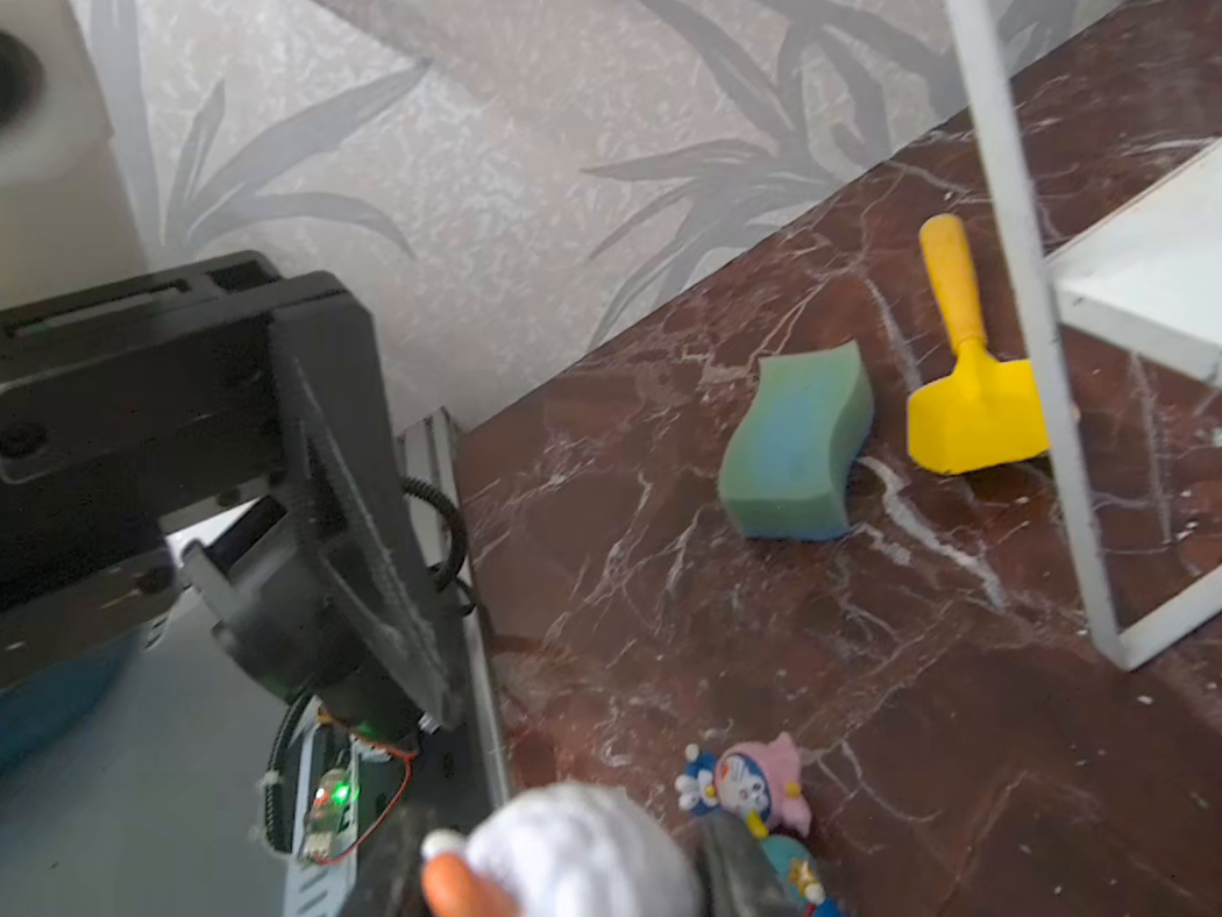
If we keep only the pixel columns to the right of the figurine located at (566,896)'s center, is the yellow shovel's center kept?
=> yes
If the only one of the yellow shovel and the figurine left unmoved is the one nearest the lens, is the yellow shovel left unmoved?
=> no
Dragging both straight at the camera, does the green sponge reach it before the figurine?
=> no
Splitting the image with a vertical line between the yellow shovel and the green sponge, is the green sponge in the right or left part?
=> left
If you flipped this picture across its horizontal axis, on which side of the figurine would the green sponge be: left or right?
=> right
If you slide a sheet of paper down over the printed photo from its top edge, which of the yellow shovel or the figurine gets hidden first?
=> the yellow shovel
